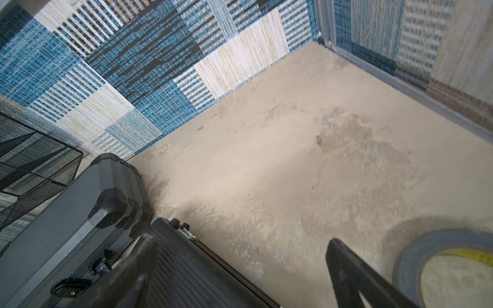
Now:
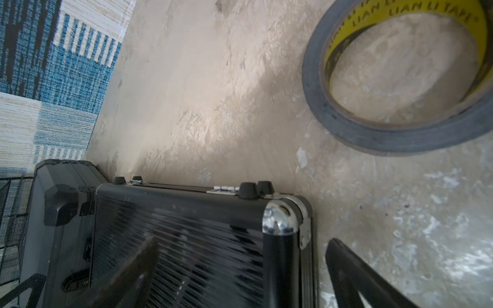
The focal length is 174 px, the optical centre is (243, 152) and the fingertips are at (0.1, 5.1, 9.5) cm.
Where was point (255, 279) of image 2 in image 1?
out of view
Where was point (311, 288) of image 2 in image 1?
out of view
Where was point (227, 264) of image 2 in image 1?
out of view
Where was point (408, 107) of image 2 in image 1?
out of view
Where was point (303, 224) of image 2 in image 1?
out of view
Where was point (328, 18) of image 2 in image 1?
[431, 239]
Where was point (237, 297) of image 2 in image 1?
out of view
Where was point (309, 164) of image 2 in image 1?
out of view
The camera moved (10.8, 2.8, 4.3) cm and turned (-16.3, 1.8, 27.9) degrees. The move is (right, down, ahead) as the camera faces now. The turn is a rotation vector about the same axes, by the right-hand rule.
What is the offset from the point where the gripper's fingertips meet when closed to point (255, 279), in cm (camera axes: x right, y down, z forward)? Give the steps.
Same point in image 1: out of view, so can't triangulate
Depth ~ 10.7 cm
Right of the camera ~ 0.7 cm
Down from the camera ~ 7.3 cm
From the fingertips = (right, down, depth) - fingertips = (0.7, 7.3, 10.7) - (0.1, 5.1, 9.5) = (0.6, 2.2, 1.2) cm
Would closing now pinch that exact spot? no
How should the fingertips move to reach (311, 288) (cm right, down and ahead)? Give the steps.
Same point in image 1: out of view, so can't triangulate
Depth ~ 12.5 cm
Right of the camera ~ 4.9 cm
Down from the camera ~ 9.2 cm
From the fingertips = (right, down, depth) - fingertips = (4.9, 9.2, 12.5) - (0.1, 5.1, 9.5) = (4.8, 4.1, 3.0) cm
Would closing now pinch that exact spot? no
